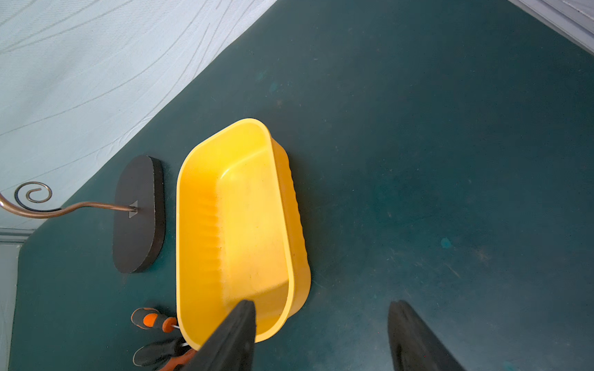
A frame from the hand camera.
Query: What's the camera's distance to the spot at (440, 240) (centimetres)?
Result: 23.9 centimetres
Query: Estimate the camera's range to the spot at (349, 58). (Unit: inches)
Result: 14.0 inches
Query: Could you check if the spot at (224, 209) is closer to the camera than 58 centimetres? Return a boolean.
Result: true
